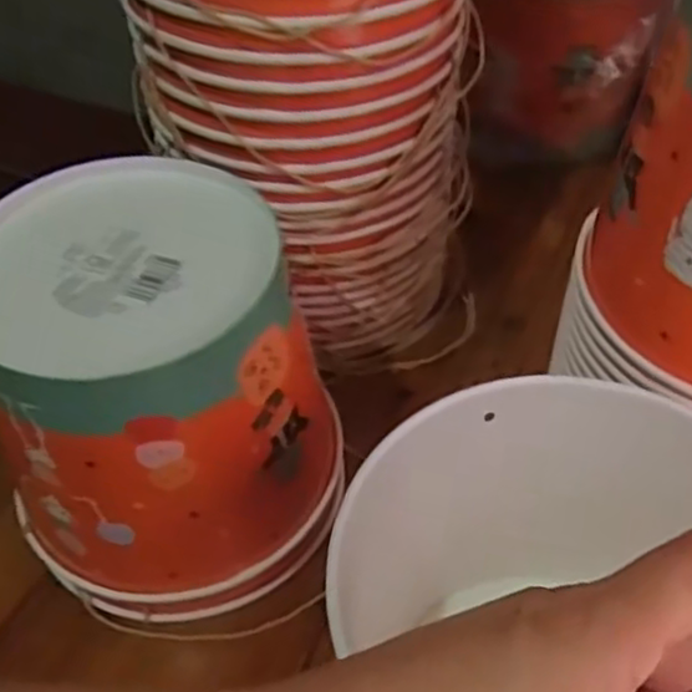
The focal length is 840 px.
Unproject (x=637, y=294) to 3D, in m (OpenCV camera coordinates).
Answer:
(0.120, -0.021, 0.343)

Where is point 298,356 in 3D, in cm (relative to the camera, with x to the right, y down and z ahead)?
(-2.0, 0.5, 36.3)

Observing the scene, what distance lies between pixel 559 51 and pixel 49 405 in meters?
0.43

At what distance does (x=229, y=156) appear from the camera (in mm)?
416

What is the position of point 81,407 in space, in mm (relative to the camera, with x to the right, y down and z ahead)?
(-96, 23, 311)

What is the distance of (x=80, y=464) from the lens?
1.076 feet

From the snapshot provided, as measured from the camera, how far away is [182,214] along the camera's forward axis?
368mm

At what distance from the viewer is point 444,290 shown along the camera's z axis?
54.2 centimetres

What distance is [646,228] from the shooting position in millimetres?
334

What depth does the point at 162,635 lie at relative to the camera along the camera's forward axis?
39.8 cm

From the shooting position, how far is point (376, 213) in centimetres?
45.0

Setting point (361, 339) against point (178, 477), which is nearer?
point (178, 477)

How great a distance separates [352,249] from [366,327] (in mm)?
55

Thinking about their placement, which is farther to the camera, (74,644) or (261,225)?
(74,644)

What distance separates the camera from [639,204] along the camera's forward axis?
337 mm

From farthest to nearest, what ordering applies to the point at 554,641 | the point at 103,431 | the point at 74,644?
the point at 74,644
the point at 103,431
the point at 554,641

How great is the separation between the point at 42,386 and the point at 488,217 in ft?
1.25

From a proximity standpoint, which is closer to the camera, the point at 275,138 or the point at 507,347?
the point at 275,138

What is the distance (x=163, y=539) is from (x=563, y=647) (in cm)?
21.8

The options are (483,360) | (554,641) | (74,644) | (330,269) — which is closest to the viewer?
(554,641)

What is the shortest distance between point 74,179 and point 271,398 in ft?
0.43

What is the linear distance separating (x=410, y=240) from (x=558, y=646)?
1.043 feet

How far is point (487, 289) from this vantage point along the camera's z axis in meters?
0.55
